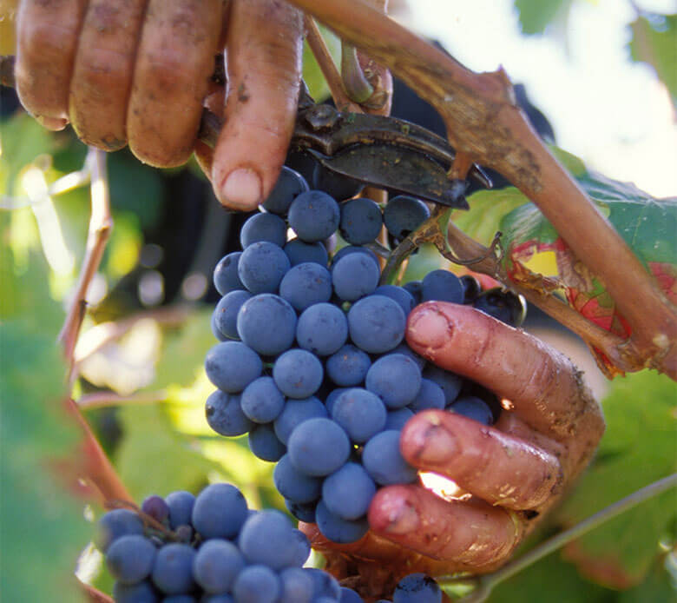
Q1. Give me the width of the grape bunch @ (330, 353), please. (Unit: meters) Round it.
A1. approximately 0.09 meters

